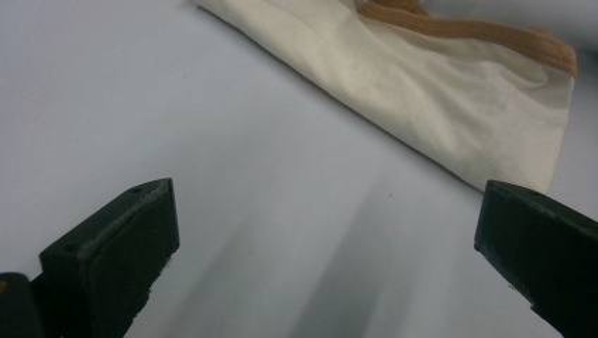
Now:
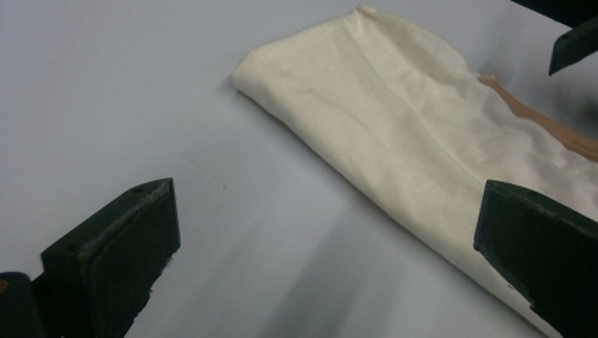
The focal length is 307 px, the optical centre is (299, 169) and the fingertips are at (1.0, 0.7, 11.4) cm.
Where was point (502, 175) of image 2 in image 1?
[425, 59]
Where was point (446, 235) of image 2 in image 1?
[376, 102]
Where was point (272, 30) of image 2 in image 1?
out of view
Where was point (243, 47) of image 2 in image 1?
out of view
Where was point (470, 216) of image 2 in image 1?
[399, 87]
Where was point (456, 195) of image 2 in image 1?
[388, 72]
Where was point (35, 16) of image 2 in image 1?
out of view
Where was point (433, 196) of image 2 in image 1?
[369, 75]
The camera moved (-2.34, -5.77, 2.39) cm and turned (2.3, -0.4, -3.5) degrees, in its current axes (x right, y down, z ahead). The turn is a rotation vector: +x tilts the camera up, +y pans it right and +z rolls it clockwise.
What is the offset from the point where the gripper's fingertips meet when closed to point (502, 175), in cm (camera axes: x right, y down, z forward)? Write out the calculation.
Same point in image 1: (425, 59)
Lens distortion: small
Without the rotation = (425, 59) rotated by (-2.3, 0.4, 3.5) degrees = (432, 80)
Shift in y = 80 - 175 = -95 px
Pixels from centre = 80 - 169 = -89 px
Depth = (focal length * move down - pixels from centre * move ahead) / shift = (307 * (-5.77) - (-89) * 2.39) / (-95) = (-1771.39 - (-212.71)) / (-95) = -1558.68 / (-95) = 16.4 cm
Right of the camera ~ 11.0 cm
Down from the camera ~ 0.3 cm
From the fingertips = (right, down, depth) - fingertips = (11.0, 0.3, 16.4) - (1.0, 0.7, 11.4) = (10.0, -0.4, 5.0) cm
Between the fingers? no
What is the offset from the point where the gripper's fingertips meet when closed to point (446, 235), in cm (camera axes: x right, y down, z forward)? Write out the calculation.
Same point in image 1: (376, 102)
Lens distortion: small
Without the rotation = (376, 102) rotated by (-2.3, 0.4, 3.5) degrees = (381, 120)
Shift in y = 120 - 235 = -115 px
Pixels from centre = 120 - 169 = -49 px
Depth = (focal length * move down - pixels from centre * move ahead) / shift = (307 * (-5.77) - (-49) * 2.39) / (-115) = (-1771.39 - (-117.11)) / (-115) = -1654.28 / (-115) = 14.4 cm
Right of the camera = (x - centre x) * depth / focal length = (446 - 299) * 14.4 / 307 = 6.9 cm
Down from the camera = (y - centre y) * depth / focal length = (235 - 169) * 14.4 / 307 = 3.1 cm
From the fingertips = (right, down, depth) - fingertips = (6.9, 3.1, 14.4) - (1.0, 0.7, 11.4) = (5.9, 2.4, 3.0) cm
Between the fingers? no
